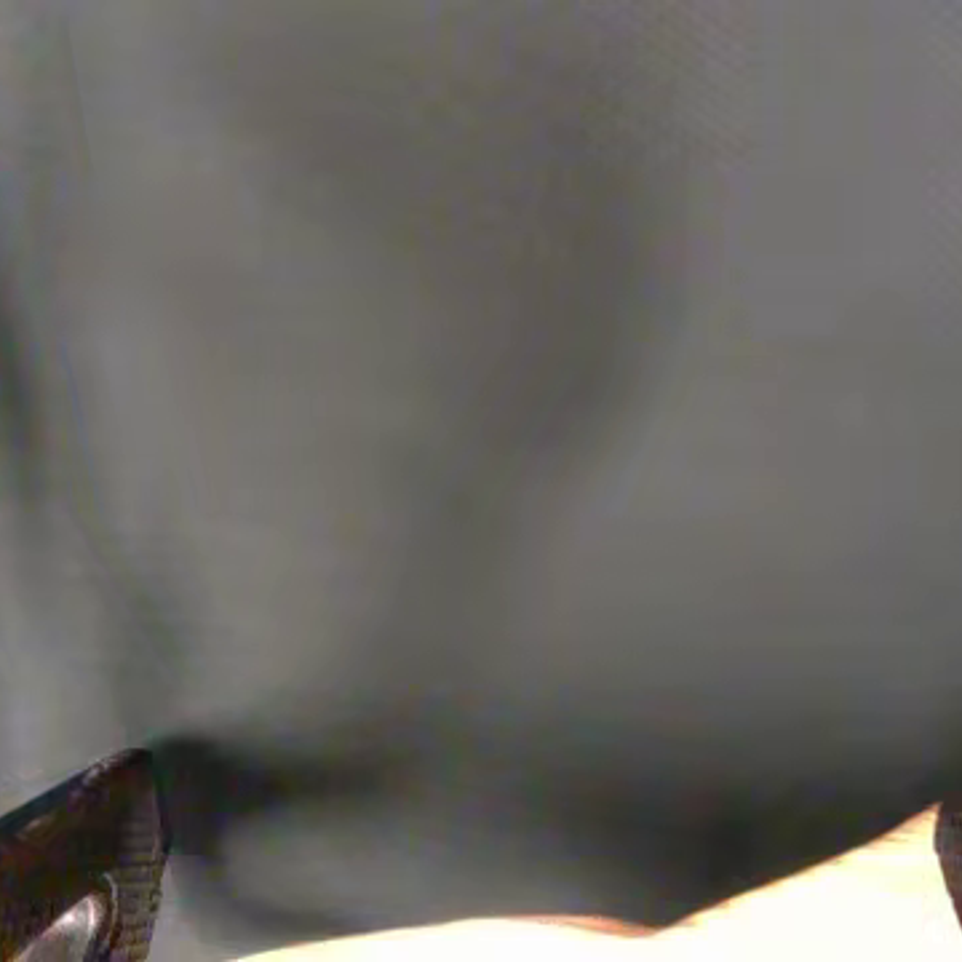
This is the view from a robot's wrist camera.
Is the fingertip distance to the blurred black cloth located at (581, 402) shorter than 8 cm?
yes

